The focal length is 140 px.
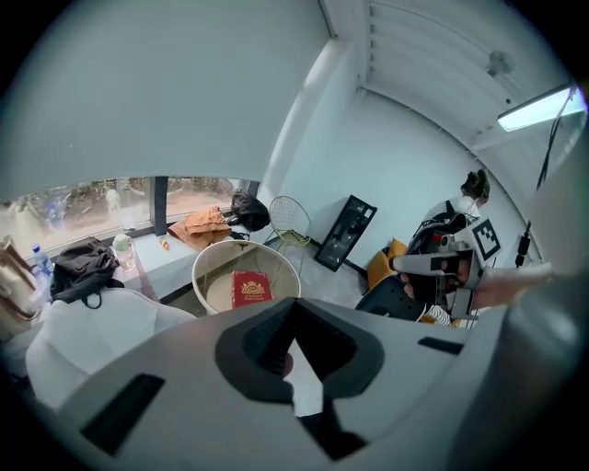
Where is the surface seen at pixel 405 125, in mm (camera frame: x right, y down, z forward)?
(1660, -1629, 1428)

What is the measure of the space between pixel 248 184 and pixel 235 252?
0.774 metres

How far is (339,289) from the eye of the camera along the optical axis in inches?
64.93

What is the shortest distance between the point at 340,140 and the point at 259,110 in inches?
59.22

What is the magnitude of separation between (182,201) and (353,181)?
210.9cm

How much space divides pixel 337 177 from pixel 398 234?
1319 millimetres

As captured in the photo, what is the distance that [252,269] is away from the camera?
100.8 centimetres

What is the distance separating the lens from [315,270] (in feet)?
5.742

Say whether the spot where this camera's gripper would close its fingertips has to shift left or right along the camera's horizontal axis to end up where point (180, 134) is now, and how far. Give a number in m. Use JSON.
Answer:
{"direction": "left", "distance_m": 0.551}

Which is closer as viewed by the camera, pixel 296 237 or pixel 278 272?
pixel 278 272

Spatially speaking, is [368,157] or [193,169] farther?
[368,157]

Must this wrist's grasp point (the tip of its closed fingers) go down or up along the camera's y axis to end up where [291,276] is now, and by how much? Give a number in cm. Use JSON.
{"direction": "down", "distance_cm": 22.3}

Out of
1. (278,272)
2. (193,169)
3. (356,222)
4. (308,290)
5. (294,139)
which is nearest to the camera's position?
(193,169)

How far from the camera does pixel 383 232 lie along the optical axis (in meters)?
1.961

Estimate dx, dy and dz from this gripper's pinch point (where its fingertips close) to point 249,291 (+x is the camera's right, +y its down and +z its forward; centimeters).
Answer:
(-20.6, 20.1, 46.2)

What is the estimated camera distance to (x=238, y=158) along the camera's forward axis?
885 millimetres

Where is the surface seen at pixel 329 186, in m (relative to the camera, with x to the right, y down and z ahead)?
(0.540, -0.731, 2.033)

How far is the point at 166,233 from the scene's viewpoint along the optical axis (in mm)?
693

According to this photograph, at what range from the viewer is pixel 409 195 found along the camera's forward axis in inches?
66.92

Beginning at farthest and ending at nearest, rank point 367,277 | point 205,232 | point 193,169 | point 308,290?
point 367,277, point 308,290, point 205,232, point 193,169

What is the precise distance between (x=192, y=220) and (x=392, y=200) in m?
2.401

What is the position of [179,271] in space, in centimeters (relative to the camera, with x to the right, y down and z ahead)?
(-69.3, 23.0, 68.4)

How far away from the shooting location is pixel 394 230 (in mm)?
1897

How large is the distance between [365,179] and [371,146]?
0.513 m

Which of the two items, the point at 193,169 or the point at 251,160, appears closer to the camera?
the point at 193,169

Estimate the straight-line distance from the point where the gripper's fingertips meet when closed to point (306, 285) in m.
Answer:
1.446

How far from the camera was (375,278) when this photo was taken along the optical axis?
1.716 meters
